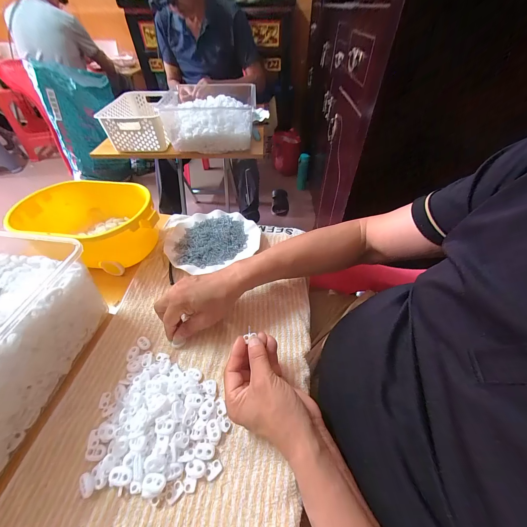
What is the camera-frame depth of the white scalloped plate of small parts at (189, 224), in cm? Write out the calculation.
Edge pixels: (163, 248), (260, 235)
Real span across the line of sight ~ 20.9 cm
Apparent span = sqrt((260 - 163)**2 + (248 - 235)**2) = 98 px
Focal length ~ 240 px
Distance = focal length * real span / apparent span = 240 * 20.9 / 98 = 51.2 cm
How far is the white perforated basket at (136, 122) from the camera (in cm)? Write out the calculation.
Edge pixels: (94, 117), (160, 117)
Real span across the line of sight ~ 24.4 cm
Apparent span = 160 - 94 = 66 px
Distance = focal length * real span / apparent span = 240 * 24.4 / 66 = 88.7 cm
